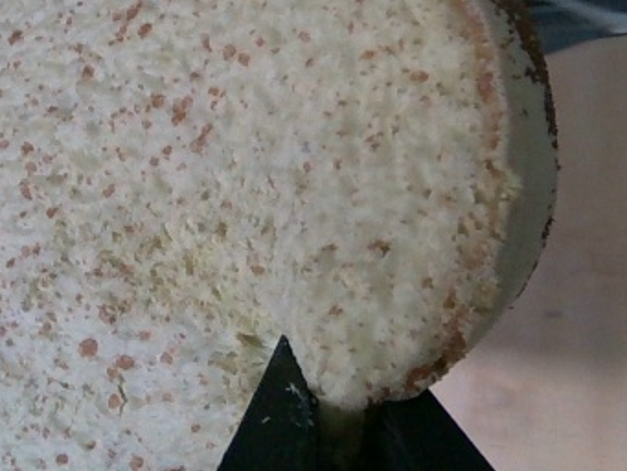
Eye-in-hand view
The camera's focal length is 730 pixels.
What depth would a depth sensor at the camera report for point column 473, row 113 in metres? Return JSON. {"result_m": 0.083}
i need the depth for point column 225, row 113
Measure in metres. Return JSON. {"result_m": 0.100}
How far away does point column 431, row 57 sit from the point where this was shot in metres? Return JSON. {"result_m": 0.085}
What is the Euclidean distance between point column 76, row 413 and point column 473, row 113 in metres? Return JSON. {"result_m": 0.077}
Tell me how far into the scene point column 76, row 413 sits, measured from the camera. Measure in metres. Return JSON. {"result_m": 0.116}
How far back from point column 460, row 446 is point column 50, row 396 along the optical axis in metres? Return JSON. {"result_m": 0.039}
